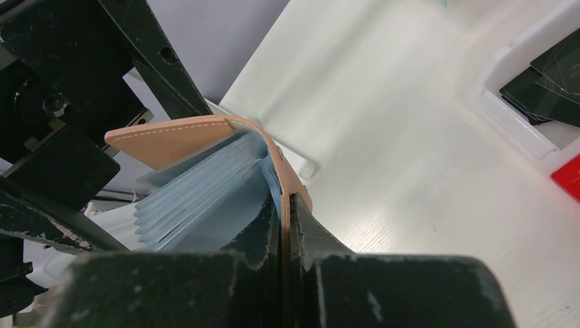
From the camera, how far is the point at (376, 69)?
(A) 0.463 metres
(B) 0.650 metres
A
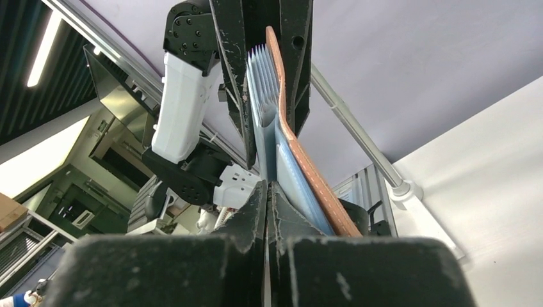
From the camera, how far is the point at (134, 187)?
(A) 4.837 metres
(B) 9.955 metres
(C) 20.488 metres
A
